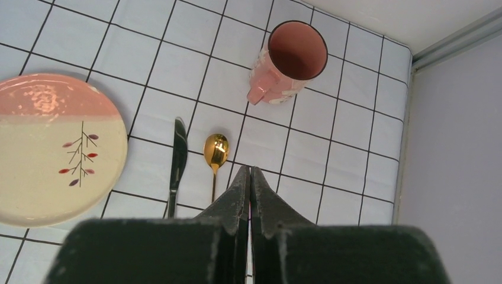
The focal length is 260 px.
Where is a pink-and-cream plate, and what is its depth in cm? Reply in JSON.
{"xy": [54, 148], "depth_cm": 35.0}
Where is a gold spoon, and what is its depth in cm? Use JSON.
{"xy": [216, 151], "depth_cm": 38.6}
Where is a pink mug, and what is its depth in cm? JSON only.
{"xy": [290, 62], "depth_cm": 40.3}
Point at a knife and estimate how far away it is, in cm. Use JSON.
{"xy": [178, 154], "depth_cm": 39.5}
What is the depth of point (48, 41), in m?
0.37
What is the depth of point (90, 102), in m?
0.37
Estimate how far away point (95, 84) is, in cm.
38.1
